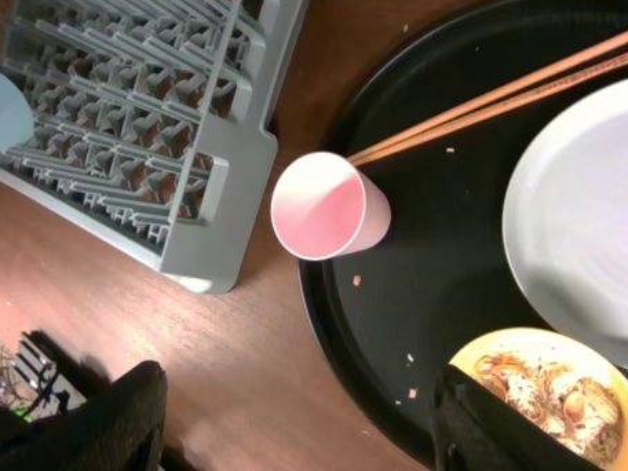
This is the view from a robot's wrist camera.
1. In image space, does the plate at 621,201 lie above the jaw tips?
yep
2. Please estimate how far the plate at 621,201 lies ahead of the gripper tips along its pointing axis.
20.4 cm
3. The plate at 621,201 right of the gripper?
yep
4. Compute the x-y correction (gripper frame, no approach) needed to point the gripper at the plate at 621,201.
right by 21.7 cm; down by 3.9 cm
